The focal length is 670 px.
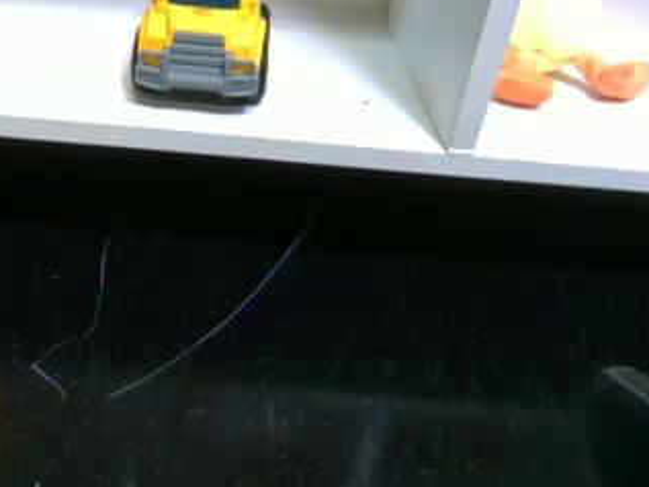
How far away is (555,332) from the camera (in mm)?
365

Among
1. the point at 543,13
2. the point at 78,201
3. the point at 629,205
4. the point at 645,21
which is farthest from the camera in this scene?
the point at 629,205

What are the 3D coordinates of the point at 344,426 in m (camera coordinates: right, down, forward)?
(0.007, 0.078, 0.293)

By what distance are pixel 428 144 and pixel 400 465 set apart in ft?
0.458

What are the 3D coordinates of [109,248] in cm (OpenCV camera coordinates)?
(-12.0, 0.3, 35.9)

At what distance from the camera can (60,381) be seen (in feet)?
0.927

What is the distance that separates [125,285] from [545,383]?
0.691 feet

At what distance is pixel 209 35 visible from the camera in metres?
0.282

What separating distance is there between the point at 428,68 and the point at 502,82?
0.128ft

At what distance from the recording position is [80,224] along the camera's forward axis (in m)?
0.371

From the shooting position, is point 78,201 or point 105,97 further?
point 78,201

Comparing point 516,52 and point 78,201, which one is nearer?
point 516,52

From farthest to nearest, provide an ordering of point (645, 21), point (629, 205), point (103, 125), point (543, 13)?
point (629, 205) > point (645, 21) > point (543, 13) > point (103, 125)

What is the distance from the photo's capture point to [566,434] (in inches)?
12.26

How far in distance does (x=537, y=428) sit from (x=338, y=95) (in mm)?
180

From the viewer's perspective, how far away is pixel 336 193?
1.439ft

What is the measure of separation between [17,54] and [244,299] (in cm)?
17.5

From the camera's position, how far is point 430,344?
34.2 centimetres

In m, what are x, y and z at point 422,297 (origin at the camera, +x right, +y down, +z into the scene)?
(0.051, 0.029, 0.371)

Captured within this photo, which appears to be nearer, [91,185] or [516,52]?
[516,52]

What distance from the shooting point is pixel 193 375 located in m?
0.299

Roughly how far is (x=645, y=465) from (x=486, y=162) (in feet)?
0.752

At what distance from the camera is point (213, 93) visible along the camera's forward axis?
29.2 cm
